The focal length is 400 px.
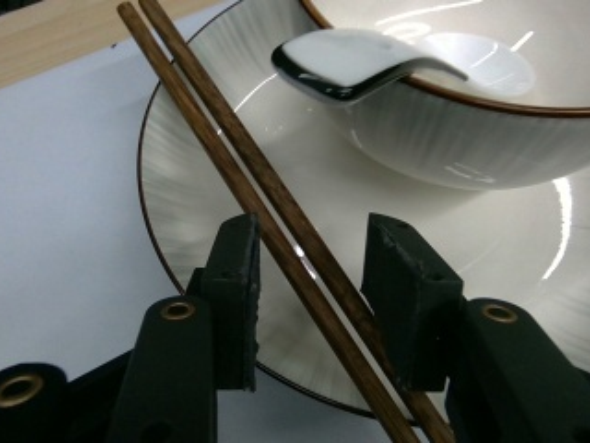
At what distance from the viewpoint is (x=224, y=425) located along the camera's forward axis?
0.404ft

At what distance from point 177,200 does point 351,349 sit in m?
0.08

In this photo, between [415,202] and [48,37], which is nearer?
[415,202]

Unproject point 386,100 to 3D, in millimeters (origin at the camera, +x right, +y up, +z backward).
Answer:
(21, 28, -92)

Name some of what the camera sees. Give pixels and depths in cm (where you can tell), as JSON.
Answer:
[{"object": "chopsticks", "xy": [253, 198], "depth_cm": 10.1}, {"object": "plate", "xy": [192, 148]}, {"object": "bowl", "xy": [524, 102]}, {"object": "spoon", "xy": [349, 65], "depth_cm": 6.5}]

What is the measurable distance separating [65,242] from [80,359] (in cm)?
4.6

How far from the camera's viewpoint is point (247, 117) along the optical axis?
0.549ft

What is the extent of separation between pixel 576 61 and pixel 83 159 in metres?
0.19

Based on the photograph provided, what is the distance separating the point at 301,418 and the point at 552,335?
79mm

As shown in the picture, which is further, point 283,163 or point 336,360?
point 283,163

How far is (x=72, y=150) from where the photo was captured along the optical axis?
172 millimetres

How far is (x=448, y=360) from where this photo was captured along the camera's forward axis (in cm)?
7.6

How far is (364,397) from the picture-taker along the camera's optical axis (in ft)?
0.27

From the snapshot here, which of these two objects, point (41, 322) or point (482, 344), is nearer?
point (482, 344)

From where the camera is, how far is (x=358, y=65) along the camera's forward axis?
0.215ft

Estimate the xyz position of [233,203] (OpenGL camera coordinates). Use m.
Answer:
(-0.023, 0.007, -0.151)

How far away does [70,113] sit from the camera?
18.1cm

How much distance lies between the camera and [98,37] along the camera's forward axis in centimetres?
23.3
